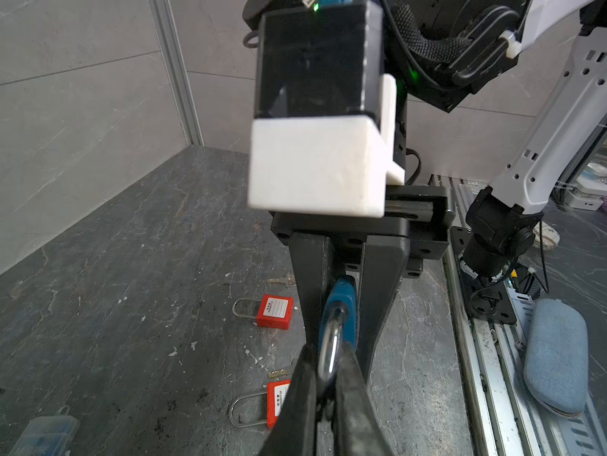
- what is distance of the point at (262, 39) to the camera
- ~6.0 centimeters.
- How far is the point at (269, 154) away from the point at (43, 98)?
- ~63.6 centimeters.
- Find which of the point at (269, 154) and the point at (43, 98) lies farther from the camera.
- The point at (43, 98).
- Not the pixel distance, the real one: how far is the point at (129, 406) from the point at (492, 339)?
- ~47.7 centimeters.
